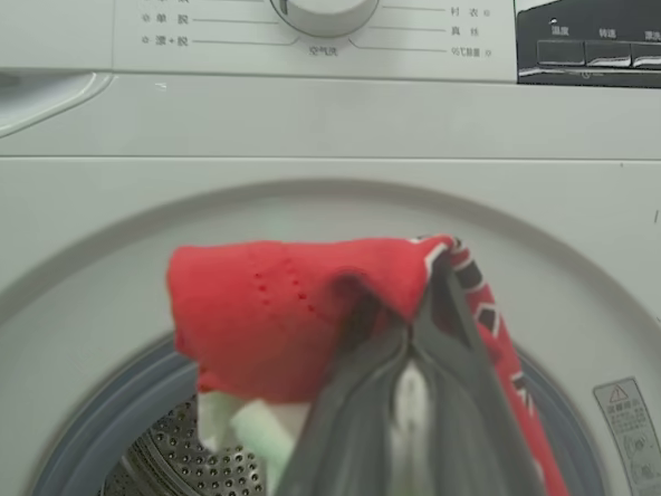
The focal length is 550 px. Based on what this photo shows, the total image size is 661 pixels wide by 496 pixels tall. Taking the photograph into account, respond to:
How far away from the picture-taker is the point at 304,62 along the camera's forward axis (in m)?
0.277

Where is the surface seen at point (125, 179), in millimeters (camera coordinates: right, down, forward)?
(-97, -33, 281)

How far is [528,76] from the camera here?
10.90 inches

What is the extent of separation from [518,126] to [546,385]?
0.153 m

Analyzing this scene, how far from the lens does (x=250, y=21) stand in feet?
0.908

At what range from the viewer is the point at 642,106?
27.7 centimetres

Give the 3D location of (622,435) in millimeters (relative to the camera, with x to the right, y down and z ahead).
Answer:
(176, 115, 314)

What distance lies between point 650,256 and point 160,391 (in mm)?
275

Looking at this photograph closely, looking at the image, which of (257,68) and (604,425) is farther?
(604,425)

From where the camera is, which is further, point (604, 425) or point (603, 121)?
point (604, 425)

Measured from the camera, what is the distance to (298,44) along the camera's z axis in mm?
276

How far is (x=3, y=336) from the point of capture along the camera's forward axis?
306 millimetres

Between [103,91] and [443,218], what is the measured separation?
0.582ft

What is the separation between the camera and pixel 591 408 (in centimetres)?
31.2

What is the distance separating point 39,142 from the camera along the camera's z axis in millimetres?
280

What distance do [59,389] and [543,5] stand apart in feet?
1.074

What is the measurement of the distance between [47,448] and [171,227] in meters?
0.139

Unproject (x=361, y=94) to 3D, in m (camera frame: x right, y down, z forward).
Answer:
(0.015, -0.077, 0.277)

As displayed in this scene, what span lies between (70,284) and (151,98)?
104mm

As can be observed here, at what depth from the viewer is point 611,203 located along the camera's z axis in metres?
0.279

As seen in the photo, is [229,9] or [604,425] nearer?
[229,9]
